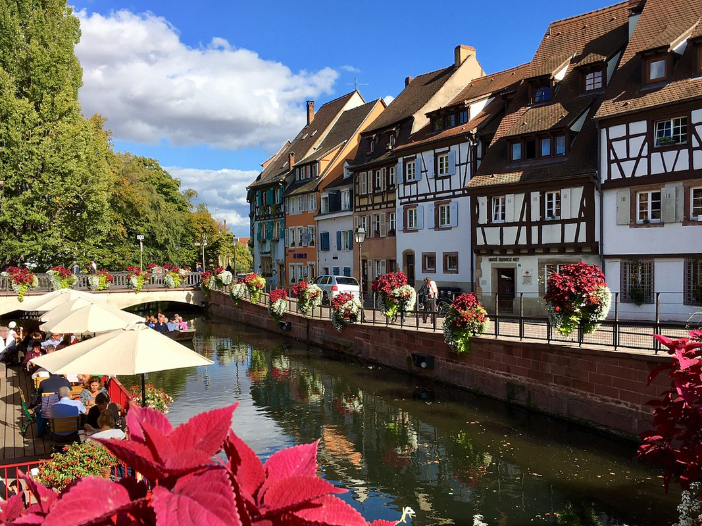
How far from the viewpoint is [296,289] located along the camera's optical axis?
27993mm

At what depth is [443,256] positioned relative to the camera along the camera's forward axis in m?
29.8

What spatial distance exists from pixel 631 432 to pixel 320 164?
31.7 metres

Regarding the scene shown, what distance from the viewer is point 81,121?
33300 mm

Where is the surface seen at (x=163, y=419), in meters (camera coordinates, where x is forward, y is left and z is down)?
(1.73, 0.51, 0.42)

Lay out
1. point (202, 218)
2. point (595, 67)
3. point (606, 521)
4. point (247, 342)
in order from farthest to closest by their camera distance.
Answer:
1. point (202, 218)
2. point (247, 342)
3. point (595, 67)
4. point (606, 521)

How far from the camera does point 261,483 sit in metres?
1.57

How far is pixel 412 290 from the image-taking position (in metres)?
20.6

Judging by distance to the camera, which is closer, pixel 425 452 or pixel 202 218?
pixel 425 452

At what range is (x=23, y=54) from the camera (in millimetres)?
31573

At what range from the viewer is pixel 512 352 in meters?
16.0

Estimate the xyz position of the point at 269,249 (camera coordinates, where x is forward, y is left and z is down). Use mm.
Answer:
(49554, 6288, -1041)

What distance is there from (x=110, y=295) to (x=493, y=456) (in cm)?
3095

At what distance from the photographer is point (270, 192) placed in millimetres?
49804

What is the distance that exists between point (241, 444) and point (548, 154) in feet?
79.1

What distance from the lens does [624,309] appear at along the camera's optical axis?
21.3 meters

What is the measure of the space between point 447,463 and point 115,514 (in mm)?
11719

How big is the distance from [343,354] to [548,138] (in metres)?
11.2

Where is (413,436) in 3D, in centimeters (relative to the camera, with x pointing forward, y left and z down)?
(1425, -139, 385)

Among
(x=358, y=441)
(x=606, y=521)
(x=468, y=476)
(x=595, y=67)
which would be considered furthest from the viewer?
(x=595, y=67)

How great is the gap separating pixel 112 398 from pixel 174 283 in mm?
30044

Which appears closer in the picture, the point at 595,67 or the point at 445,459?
the point at 445,459

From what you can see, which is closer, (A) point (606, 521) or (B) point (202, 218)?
(A) point (606, 521)
